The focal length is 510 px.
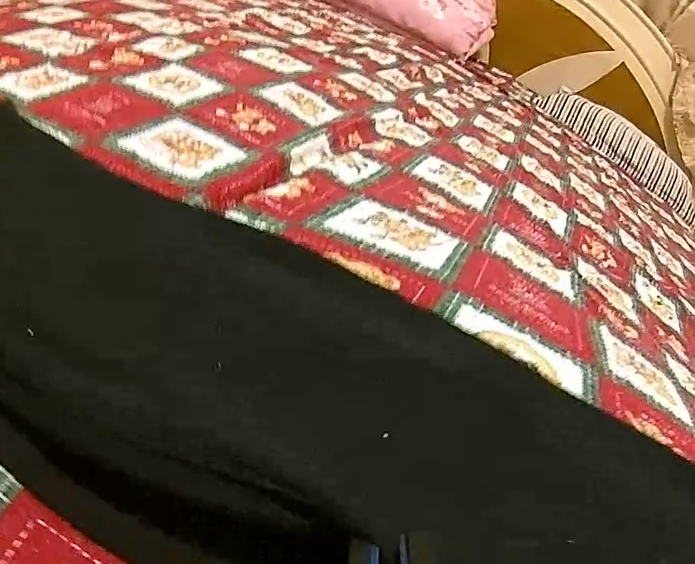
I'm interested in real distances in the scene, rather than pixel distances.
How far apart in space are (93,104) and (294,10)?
0.892m

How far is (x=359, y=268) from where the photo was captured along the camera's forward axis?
26.2 centimetres

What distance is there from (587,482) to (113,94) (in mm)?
443

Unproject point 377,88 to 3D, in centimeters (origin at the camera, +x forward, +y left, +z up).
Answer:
(68.5, -3.8, 27.7)

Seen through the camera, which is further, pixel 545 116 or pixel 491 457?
pixel 545 116

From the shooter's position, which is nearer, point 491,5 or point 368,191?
point 368,191

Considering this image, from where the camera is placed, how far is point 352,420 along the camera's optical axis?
0.157 m

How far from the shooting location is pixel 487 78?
132.2cm

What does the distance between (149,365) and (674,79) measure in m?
1.935

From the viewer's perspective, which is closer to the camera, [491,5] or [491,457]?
[491,457]

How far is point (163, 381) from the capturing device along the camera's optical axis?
0.511 ft

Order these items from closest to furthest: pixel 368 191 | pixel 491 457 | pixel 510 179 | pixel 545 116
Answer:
1. pixel 491 457
2. pixel 368 191
3. pixel 510 179
4. pixel 545 116

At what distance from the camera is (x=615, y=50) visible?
1.502 metres

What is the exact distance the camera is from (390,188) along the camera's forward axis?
41.3cm

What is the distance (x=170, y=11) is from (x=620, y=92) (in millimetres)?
1500

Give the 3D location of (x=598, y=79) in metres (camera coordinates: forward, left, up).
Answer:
(1.571, -0.855, 0.780)

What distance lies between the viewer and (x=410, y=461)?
0.147m

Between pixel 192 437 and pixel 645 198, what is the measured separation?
1354 mm

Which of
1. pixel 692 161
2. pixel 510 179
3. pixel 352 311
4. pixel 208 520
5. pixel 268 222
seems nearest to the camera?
pixel 208 520

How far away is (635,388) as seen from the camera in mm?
260

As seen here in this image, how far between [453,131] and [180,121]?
1.378 feet

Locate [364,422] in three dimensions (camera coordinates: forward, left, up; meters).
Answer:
(0.157, -0.005, -0.044)

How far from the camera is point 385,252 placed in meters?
0.291
